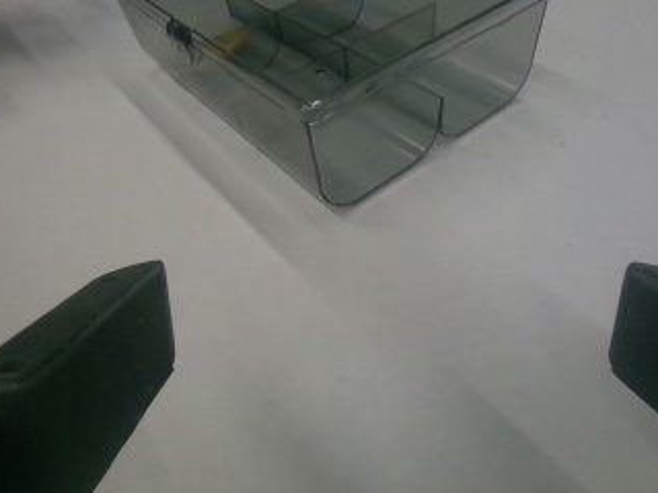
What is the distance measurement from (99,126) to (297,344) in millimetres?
176

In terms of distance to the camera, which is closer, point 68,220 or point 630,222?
point 630,222

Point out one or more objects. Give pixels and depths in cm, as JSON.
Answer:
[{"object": "box", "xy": [358, 93], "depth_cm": 14.4}]

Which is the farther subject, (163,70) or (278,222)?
(163,70)

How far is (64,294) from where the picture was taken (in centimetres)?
16.6

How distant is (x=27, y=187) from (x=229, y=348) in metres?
0.141

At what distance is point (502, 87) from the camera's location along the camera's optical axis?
0.195 m

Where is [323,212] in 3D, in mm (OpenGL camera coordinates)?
(-2, 13, -177)

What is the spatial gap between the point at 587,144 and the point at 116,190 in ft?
0.675

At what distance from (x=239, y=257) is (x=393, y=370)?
7.1 cm

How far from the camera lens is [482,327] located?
13.7cm

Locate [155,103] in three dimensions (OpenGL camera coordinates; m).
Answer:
(-0.095, 0.078, -0.247)

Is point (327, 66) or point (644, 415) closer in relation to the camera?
point (644, 415)

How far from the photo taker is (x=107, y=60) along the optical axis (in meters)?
0.288

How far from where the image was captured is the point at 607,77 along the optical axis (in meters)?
0.214

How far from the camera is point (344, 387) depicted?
0.130 m

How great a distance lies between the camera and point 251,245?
0.171m

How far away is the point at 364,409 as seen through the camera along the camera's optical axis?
0.412ft
